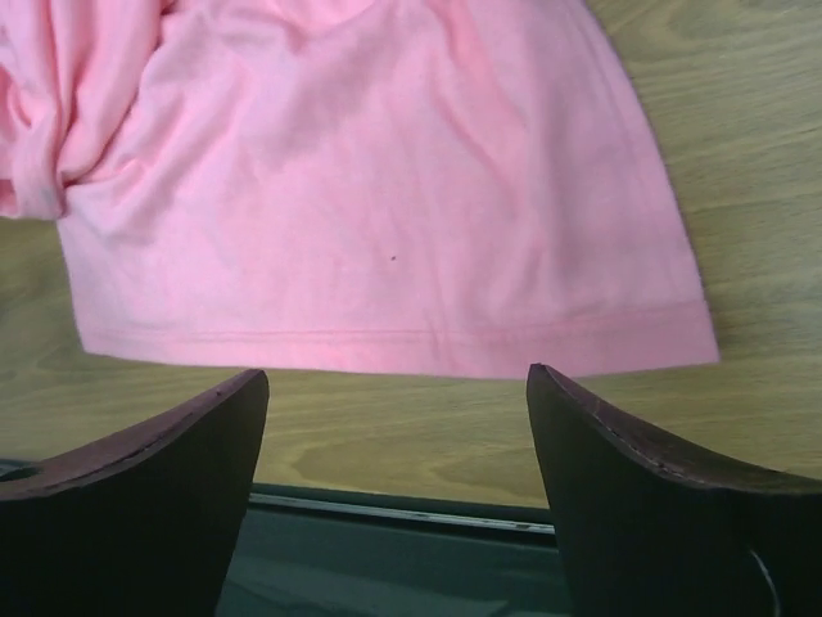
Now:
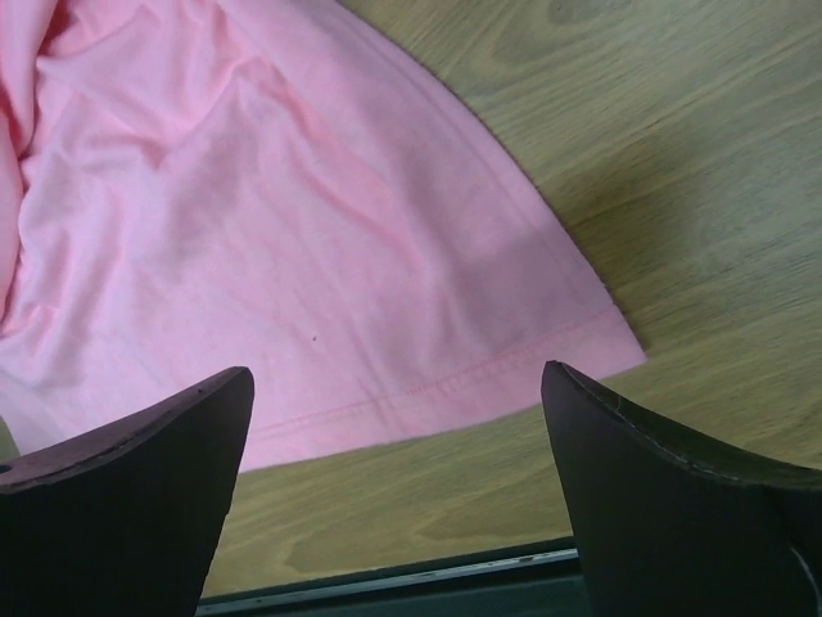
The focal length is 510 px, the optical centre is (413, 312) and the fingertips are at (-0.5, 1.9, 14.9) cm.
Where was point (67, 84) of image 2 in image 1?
out of view
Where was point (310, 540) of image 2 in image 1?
[323, 450]
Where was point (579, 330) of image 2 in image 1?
[661, 315]
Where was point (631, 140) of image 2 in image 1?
[778, 142]
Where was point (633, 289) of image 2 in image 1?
[728, 290]
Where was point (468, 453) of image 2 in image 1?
[508, 406]
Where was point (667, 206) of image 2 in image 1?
[791, 216]
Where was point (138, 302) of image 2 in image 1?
[231, 180]
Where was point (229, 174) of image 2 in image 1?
[362, 76]
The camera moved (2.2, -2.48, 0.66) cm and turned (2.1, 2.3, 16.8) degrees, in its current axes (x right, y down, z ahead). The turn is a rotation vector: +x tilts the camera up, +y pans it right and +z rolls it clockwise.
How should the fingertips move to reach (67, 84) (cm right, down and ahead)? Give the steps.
Same point in image 1: out of view, so can't triangulate
Depth by eye ~ 24.8 cm
Right of the camera ~ -17.1 cm
Down from the camera ~ -11.3 cm
From the fingertips = (right, down, depth) - fingertips = (-17.1, -11.3, 24.8) - (-0.5, 1.9, 14.9) = (-16.6, -13.2, 9.9) cm
Between the fingers? no
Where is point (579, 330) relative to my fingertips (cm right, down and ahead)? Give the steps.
Same point in image 1: (661, 315)
Lens distortion: small
With the camera's turn undone = (661, 315) rotated by (-2.1, -2.3, -16.8) degrees = (629, 266)
Parallax in y = 266 - 330 = -64 px
Pixels from centre = 266 - 312 = -46 px
Depth = (focal length * move down - pixels from centre * move ahead) / parallax = (510 * (-2.48) - (-46) * 0.66) / (-64) = (-1264.8 - (-30.36)) / (-64) = -1234.44 / (-64) = 19.3 cm
Right of the camera = (x - centre x) * depth / focal length = (579 - 413) * 19.3 / 510 = 6.3 cm
Down from the camera = (y - centre y) * depth / focal length = (330 - 312) * 19.3 / 510 = 0.7 cm
From the fingertips = (right, down, depth) - fingertips = (6.3, 0.7, 19.3) - (-0.5, 1.9, 14.9) = (6.8, -1.2, 4.4) cm
Between the fingers? no
